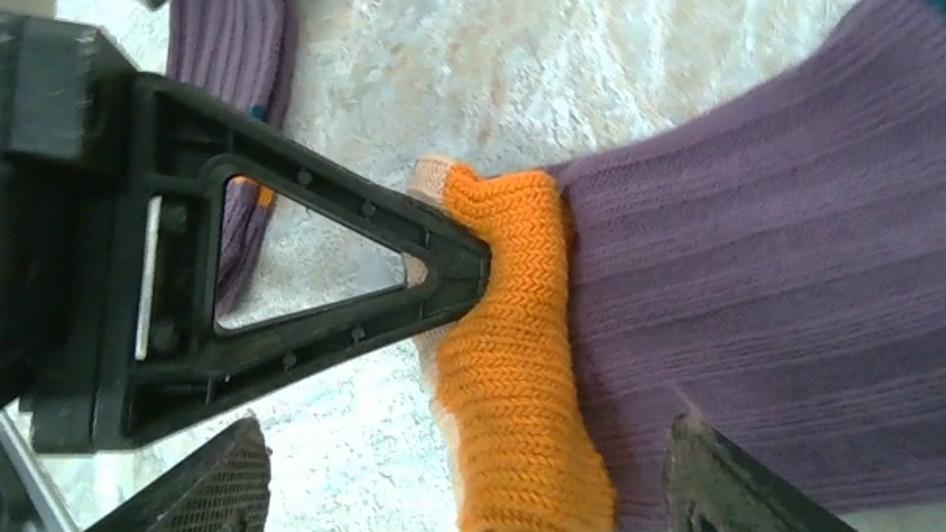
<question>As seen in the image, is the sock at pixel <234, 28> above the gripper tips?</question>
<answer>Yes.</answer>
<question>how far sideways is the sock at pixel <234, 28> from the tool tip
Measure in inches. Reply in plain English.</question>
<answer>The lateral move that lines the hand up with the sock at pixel <234, 28> is 3.9 in to the left.</answer>
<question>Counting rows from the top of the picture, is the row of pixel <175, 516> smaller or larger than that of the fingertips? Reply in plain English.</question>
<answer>The row number is larger for pixel <175, 516>.</answer>
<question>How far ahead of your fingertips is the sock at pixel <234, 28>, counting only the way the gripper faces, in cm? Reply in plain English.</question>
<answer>The forward distance from the fingertips along the gripper's axis to the sock at pixel <234, 28> is 20.1 cm.</answer>
